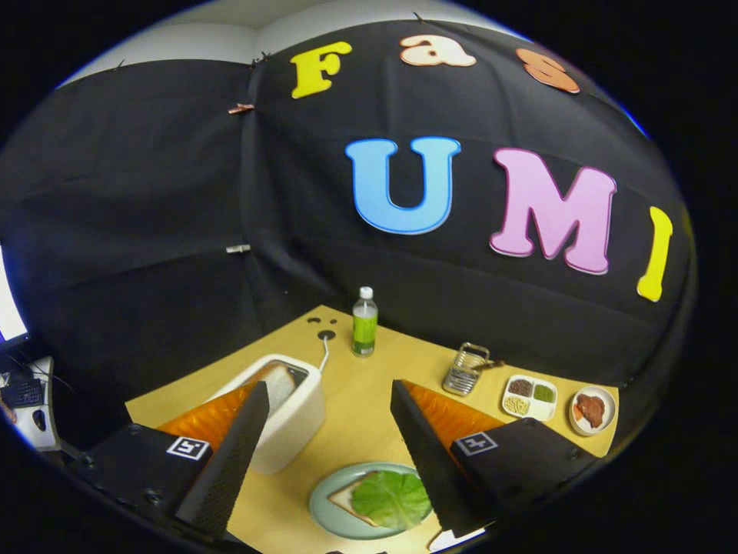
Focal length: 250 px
<question>What distance is the green bottle from the camera at? Answer in a sentence.</question>
<answer>It's roughly 60.6 centimetres from the lens.</answer>
<question>Can you see the white divided tray? Write 1 for yes and 0 for no.</question>
<answer>1</answer>
<question>How do point x=125, y=317 and point x=183, y=398 compare, which is closer to the camera? Answer in a sentence.</question>
<answer>The nearer one is point x=183, y=398.</answer>
<question>Is point x=195, y=329 more in the foreground than the white toaster? Write 1 for yes and 0 for no.</question>
<answer>0</answer>
